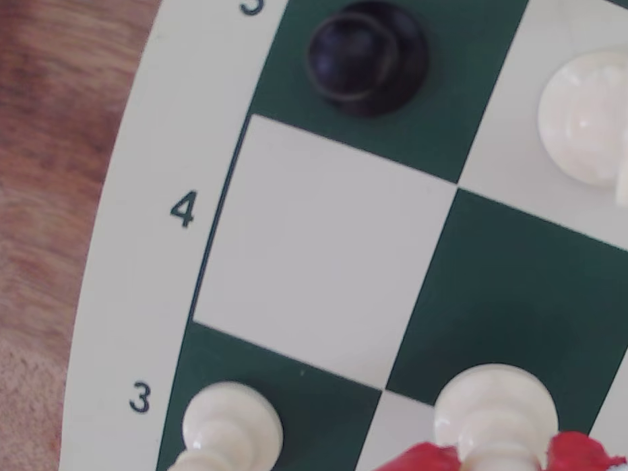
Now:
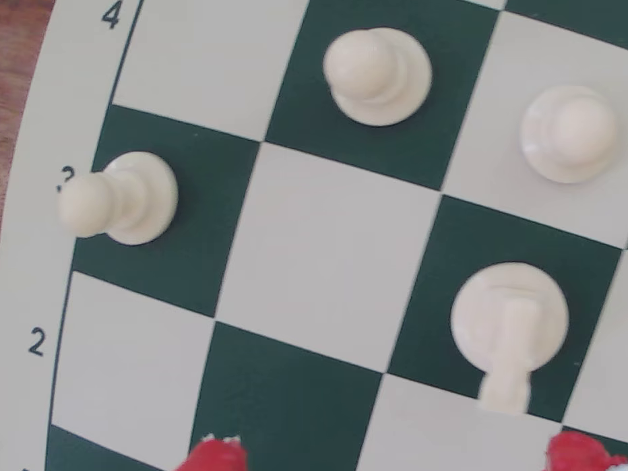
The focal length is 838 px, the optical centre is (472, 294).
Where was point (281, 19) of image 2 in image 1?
[414, 250]
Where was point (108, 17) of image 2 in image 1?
[179, 212]
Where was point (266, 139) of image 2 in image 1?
[392, 387]
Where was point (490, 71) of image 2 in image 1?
out of view
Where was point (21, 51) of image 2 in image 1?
[64, 228]
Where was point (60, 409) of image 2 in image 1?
out of view
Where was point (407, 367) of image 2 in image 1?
out of view
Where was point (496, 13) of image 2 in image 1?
out of view
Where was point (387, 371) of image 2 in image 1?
out of view
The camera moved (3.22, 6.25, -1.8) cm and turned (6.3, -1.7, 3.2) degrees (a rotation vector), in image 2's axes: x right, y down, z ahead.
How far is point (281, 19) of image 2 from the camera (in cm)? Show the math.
In image 1: (414, 250)
Lens distortion: too large to triangulate
Estimated depth ≈ 15.3 cm
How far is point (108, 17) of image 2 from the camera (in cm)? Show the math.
In image 1: (179, 212)
Lens distortion: too large to triangulate
Estimated depth ≈ 15.2 cm
